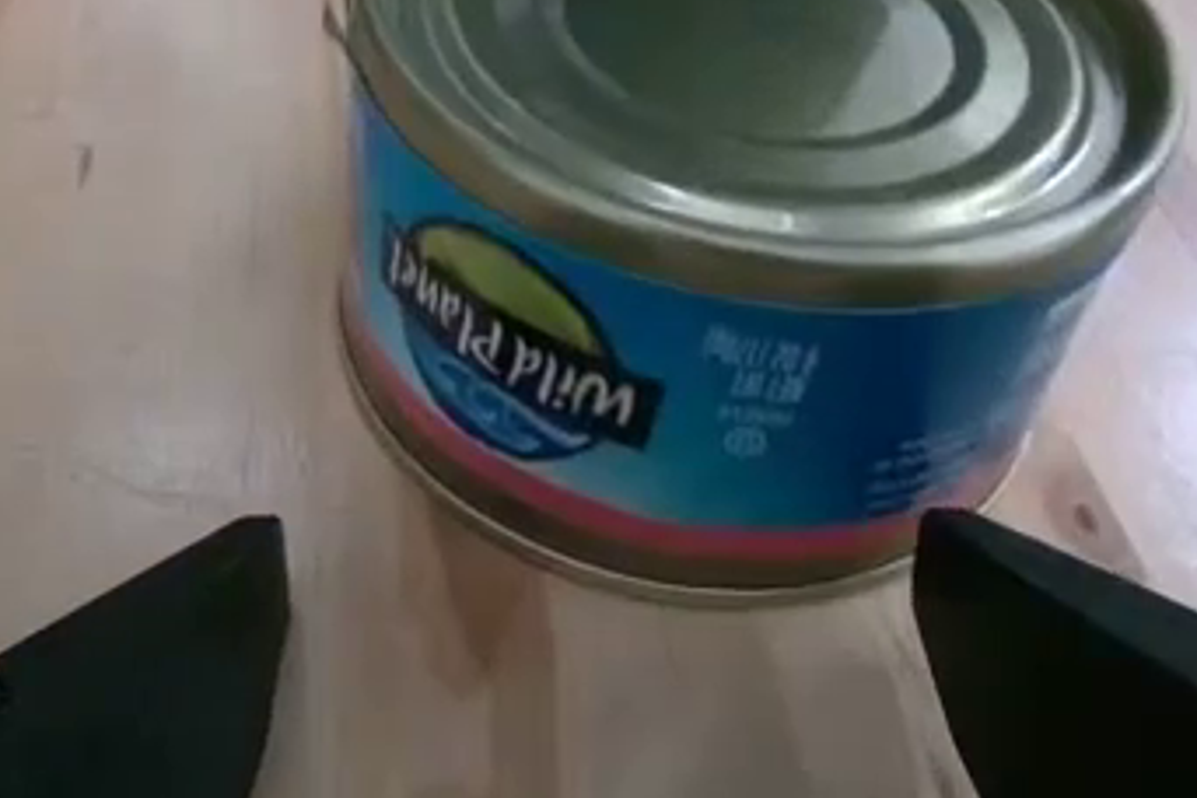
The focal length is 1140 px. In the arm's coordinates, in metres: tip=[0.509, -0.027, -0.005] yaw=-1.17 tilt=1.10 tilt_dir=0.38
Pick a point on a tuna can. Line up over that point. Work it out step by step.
Tuna can: at (754, 183)
Spot straight below the gripper: (630, 577)
Offset right in the image: about 0.007 m
Offset up in the image: about 0.014 m
Image right, in the arm's axes = (cos(yaw), sin(yaw)) = (cos(-1.17), sin(-1.17)) = (0.390, -0.921)
Image up, in the arm's axes = (-sin(yaw), cos(yaw)) = (0.921, 0.390)
Move = offset right * image right + offset up * image up = 0.007 * (0.390, -0.921) + 0.014 * (0.921, 0.390) = (0.016, -0.001) m
Target = tip + move = (0.509, -0.027) + (0.016, -0.001) = (0.525, -0.028) m
Distance to move = sqrt(0.016^2 + (-0.001)^2) = 0.016 m
Lined up before moving (within 0.02 m)? 0.016 < 0.02, so yes
